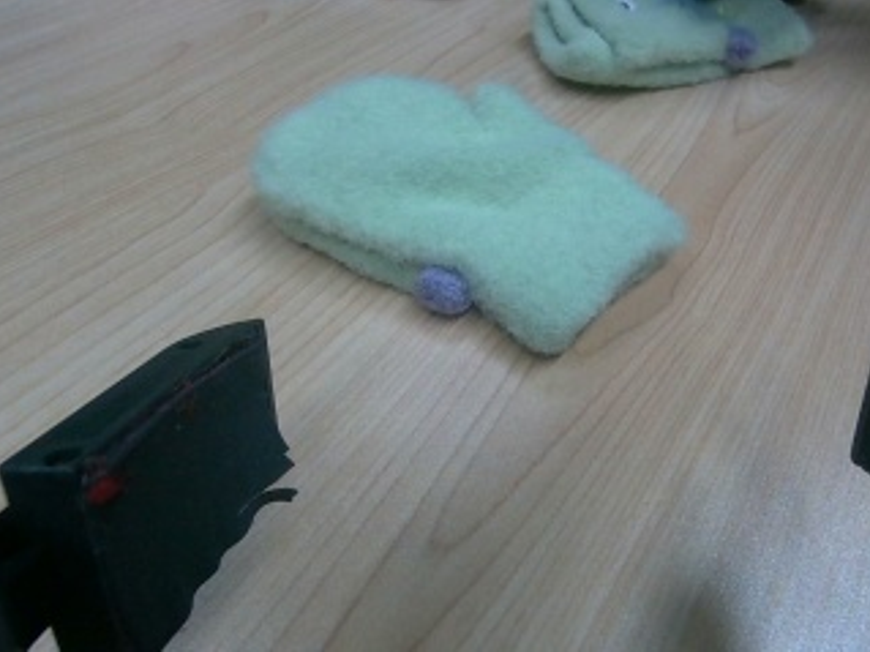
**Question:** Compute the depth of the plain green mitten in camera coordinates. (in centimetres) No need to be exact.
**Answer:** 16 cm.

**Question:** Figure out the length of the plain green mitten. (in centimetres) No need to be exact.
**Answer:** 11 cm.

